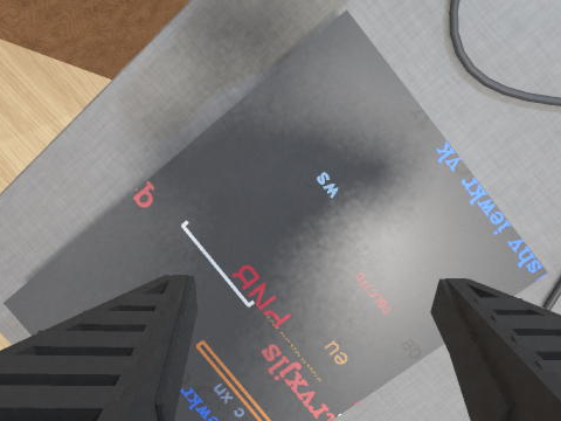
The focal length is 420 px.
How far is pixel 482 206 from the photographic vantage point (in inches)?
8.58

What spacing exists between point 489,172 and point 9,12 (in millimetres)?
700

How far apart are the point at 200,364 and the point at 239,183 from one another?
105 mm

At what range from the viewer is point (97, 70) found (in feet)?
3.11

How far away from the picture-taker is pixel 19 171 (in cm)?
123.5

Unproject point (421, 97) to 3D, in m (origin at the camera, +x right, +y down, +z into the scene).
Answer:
(0.079, -0.063, 0.240)

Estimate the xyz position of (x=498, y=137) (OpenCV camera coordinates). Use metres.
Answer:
(0.122, -0.041, 0.241)

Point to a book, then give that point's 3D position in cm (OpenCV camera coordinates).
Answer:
(298, 240), at (0.9, 1.6, 22.6)

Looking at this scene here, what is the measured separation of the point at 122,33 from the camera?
2.943 feet

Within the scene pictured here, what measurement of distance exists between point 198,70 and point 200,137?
0.05 meters

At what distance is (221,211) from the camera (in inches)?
8.88

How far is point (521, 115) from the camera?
238mm

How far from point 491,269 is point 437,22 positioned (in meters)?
0.14

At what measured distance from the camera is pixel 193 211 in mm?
226

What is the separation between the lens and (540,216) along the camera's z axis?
24.6 centimetres
